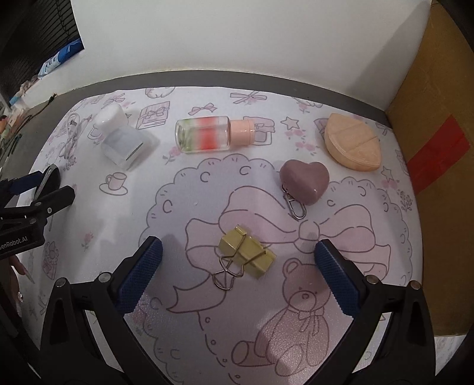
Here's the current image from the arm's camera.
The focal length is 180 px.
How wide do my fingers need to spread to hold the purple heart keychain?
Edge to edge, the purple heart keychain spans 3.2 cm.
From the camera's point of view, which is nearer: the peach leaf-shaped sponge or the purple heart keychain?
Between the peach leaf-shaped sponge and the purple heart keychain, the one closer to the camera is the purple heart keychain.
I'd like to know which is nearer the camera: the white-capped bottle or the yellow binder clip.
Between the white-capped bottle and the yellow binder clip, the one closer to the camera is the yellow binder clip.
